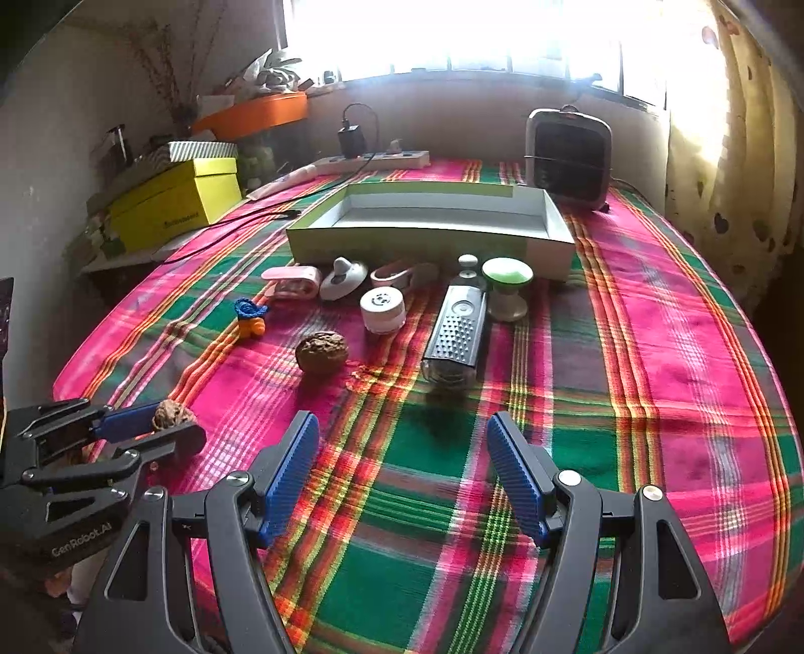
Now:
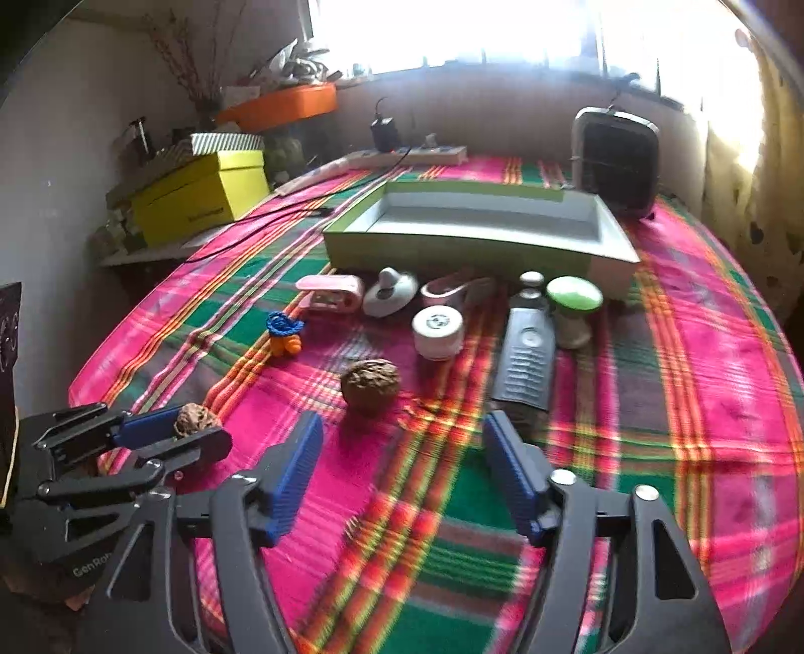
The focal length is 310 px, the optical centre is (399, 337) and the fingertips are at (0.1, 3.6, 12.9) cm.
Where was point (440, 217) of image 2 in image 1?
[396, 215]
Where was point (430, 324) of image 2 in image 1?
[375, 302]
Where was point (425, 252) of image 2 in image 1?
[377, 243]
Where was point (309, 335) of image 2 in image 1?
[272, 319]
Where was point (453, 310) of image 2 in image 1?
[396, 290]
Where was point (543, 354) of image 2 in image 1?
[472, 321]
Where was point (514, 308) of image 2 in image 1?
[452, 286]
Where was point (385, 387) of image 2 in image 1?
[332, 352]
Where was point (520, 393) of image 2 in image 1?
[448, 352]
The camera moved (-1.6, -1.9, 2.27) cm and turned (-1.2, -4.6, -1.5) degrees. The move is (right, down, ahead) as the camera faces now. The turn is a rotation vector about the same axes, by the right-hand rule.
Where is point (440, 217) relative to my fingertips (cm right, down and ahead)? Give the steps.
In image 1: (396, 215)
Lens distortion: too large to triangulate
Estimated depth ≈ 30.9 cm
Right of the camera ≈ 4.4 cm
Down from the camera ≈ -12.8 cm
From the fingertips = (right, down, depth) − fingertips = (4.4, -12.8, 30.9) − (0.1, 3.6, 12.9) = (4.3, -16.4, 18.0) cm
Between the fingers? no
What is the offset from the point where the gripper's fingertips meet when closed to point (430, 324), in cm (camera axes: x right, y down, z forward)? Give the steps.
In image 1: (375, 302)
Lens distortion: small
Without the rotation = (375, 302) rotated by (1.2, 4.6, 1.5) degrees = (401, 295)
Disparity in x = 401 − 430 = -29 px
Pixels from centre = 401 − 399 = 2 px
Depth = (focal length × move right − pixels from centre × move ahead) ÷ disparity = (310 × (-1.6) − 2 × 2.27) ÷ (-29) = (-496 − 4.54) ÷ (-29) = -500.54 ÷ (-29) = 17.3 cm
Right of the camera = (x − centre x) × depth ÷ focal length = (430 − 399) × 17.3 ÷ 310 = 1.7 cm
Down from the camera = (y − centre y) × depth ÷ focal length = (324 − 337) × 17.3 ÷ 310 = -0.7 cm
From the fingertips = (right, down, depth) − fingertips = (1.7, -0.7, 17.3) − (0.1, 3.6, 12.9) = (1.6, -4.3, 4.4) cm
Between the fingers? no
